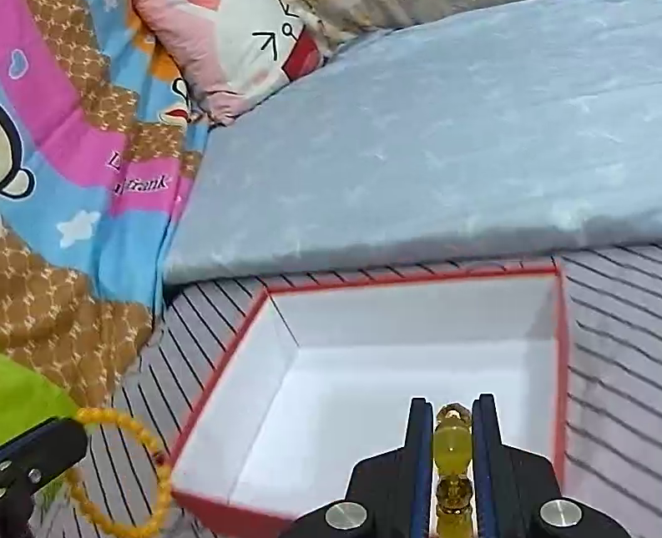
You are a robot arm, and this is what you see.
pixel column 199, row 7 distance from viewpoint: 93 cm
viewer distance to pixel column 300, row 213: 57 cm
farther from lens, pixel column 430, row 188 or pixel column 308, row 488: pixel column 430, row 188
depth excess of pixel column 49, row 263 over pixel column 392, row 288: 21 cm
pixel column 178, row 57 depth value: 96 cm
spatial distance pixel column 392, row 288 to pixel column 199, row 7: 84 cm
